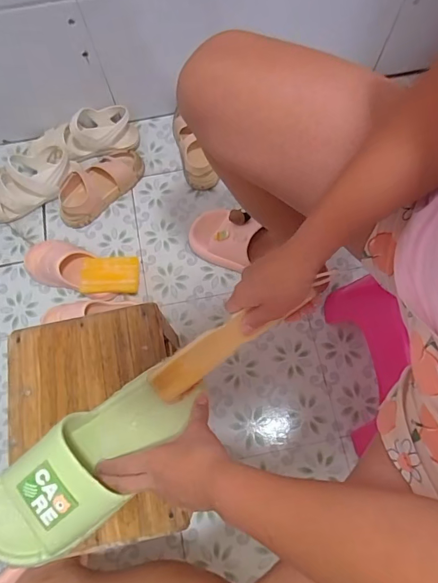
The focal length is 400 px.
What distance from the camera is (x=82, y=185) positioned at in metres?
0.852

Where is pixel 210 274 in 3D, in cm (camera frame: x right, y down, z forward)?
(-1.8, -3.8, 82.2)

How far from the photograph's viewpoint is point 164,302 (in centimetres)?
80.3

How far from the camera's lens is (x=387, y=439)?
0.405 metres

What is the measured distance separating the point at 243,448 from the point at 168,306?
29.8 cm

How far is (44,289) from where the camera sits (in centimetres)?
82.6

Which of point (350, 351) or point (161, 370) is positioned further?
point (350, 351)

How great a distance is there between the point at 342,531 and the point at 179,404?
24.7cm

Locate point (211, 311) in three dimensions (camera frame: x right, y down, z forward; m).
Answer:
(-0.015, 0.036, 0.798)

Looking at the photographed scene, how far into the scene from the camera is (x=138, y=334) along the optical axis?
20.96 inches

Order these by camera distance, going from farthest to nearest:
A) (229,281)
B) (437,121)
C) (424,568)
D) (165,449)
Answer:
(229,281)
(165,449)
(437,121)
(424,568)

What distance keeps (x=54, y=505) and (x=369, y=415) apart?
54.3 cm

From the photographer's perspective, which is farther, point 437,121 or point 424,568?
point 437,121

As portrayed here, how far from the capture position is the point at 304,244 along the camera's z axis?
0.361 m

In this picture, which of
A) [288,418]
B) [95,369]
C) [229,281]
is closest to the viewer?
[95,369]

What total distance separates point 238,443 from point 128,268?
1.250 ft

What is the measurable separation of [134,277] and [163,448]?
417mm

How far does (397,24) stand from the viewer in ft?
2.665

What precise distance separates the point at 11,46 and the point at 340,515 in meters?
0.884

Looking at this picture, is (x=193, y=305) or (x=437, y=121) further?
(x=193, y=305)

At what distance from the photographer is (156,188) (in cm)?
90.0

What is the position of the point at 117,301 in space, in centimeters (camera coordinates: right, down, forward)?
(-19.9, 1.5, 78.7)

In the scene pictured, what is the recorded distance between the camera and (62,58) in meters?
0.769
